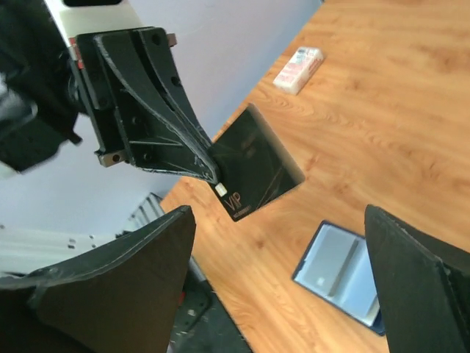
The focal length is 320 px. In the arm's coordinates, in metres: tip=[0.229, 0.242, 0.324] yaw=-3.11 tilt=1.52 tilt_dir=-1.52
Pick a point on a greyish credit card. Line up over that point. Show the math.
Greyish credit card: at (261, 173)
Going straight down, the gripper lands at: (410, 328)
Error right in the image: about -0.017 m
Error up in the image: about 0.042 m
Image right, in the arm's axes = (cos(yaw), sin(yaw)) = (cos(-3.11), sin(-3.11)) = (-1.000, -0.032)
Image up, in the arm's axes = (-sin(yaw), cos(yaw)) = (0.032, -1.000)
Move = error right * image right + error up * image up = -0.017 * (-1.000, -0.032) + 0.042 * (0.032, -1.000) = (0.018, -0.041) m
Target = tip + move = (0.229, 0.242) + (0.018, -0.041) = (0.247, 0.201) m
Distance to move = sqrt(0.018^2 + (-0.041)^2) = 0.045 m
Lined up before the move (within 0.02 m)? 0.045 >= 0.02, so no
